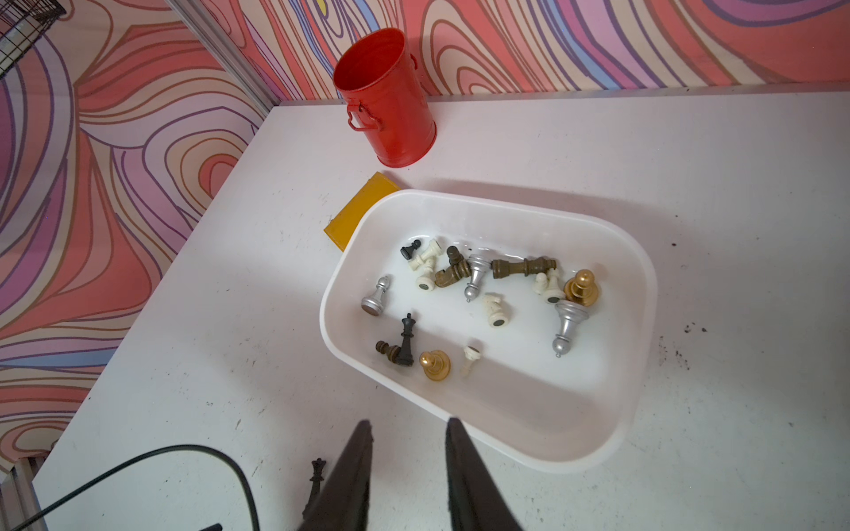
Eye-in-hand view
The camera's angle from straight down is 33 deg.
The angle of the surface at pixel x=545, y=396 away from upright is 89 deg.
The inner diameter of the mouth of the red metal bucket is 0.09 meters.
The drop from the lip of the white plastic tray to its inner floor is 0.06 meters.
